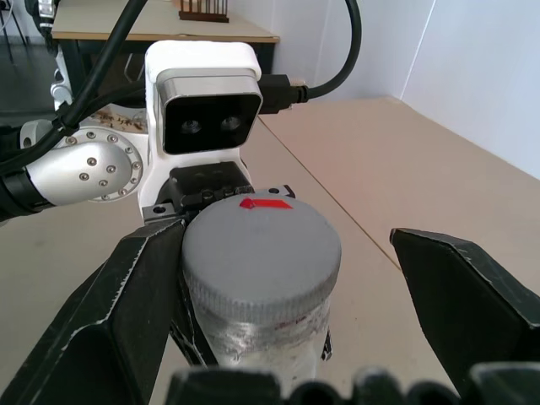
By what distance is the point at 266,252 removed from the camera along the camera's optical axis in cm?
9.6

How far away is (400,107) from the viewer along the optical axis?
83.5 cm

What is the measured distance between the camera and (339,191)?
489mm

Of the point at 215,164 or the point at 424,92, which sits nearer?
the point at 215,164

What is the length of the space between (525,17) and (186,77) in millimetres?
678

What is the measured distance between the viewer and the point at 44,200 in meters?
0.212

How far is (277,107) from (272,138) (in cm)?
44.1

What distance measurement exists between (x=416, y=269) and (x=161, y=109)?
4.10 inches

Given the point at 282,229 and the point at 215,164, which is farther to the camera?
the point at 215,164

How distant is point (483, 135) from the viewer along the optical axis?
0.638 metres

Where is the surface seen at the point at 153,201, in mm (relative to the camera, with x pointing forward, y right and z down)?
(172, -58, -1)

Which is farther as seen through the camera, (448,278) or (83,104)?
(83,104)

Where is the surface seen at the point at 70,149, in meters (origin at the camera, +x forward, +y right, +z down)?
(0.202, -0.120, -0.032)

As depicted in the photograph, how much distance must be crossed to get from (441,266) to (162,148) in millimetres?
121

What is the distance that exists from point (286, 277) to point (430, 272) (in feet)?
0.118

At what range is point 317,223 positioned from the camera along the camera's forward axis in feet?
0.355

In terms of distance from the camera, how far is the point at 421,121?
0.779m

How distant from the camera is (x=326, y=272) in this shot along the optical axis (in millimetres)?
92

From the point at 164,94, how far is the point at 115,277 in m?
0.080

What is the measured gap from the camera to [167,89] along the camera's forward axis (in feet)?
0.402

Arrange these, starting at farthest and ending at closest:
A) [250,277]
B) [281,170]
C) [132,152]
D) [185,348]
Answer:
[281,170], [132,152], [185,348], [250,277]

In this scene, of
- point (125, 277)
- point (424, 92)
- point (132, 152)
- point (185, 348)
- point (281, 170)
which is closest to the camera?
point (125, 277)

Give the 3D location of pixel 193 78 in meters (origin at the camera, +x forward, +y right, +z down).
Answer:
(0.126, -0.028, -0.047)
